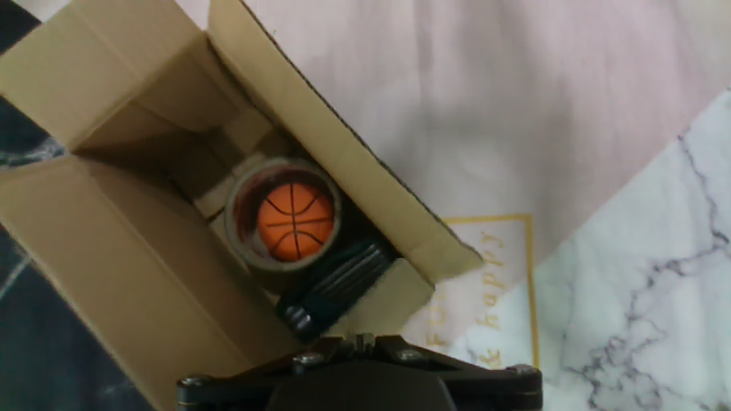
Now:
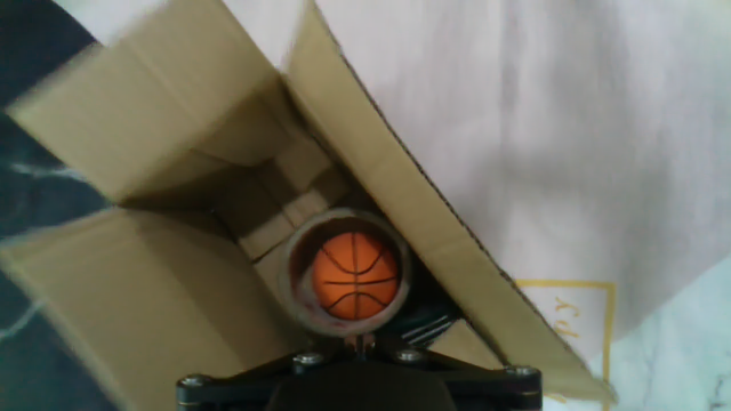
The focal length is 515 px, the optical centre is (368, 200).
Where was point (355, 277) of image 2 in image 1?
[293, 218]
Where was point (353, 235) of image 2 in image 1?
[291, 185]
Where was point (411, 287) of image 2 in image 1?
[342, 221]
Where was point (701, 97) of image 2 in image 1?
[593, 47]
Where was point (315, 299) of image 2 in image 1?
[264, 247]
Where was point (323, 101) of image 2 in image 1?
[236, 47]
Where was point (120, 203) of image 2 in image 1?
[73, 151]
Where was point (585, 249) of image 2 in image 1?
[502, 187]
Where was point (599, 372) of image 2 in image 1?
[525, 298]
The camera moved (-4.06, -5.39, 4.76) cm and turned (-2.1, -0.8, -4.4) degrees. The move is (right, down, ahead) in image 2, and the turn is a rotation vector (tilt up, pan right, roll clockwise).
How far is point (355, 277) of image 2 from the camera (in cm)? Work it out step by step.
Match in image 1: (293, 218)
Lens distortion: small
With the camera's turn undone = (293, 218) rotated by (2.1, 0.8, 4.4) degrees = (300, 194)
Disparity in y = 194 - 277 = -83 px
Pixels from centre = 194 - 200 = -6 px
Depth = (focal length * move down - pixels from centre * move ahead) / disparity = (515 * (-5.39) - (-6) * 4.76) / (-83) = (-2775.85 - (-28.56)) / (-83) = -2747.29 / (-83) = 33.1 cm
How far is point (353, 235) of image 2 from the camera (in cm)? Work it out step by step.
Match in image 1: (291, 185)
Lens distortion: small
With the camera's turn undone = (291, 185) rotated by (2.1, 0.8, 4.4) degrees = (300, 161)
Disparity in y = 161 - 235 = -74 px
Pixels from centre = 161 - 200 = -39 px
Depth = (focal length * move down - pixels from centre * move ahead) / disparity = (515 * (-5.39) - (-39) * 4.76) / (-74) = (-2775.85 - (-185.64)) / (-74) = -2590.21 / (-74) = 35.0 cm
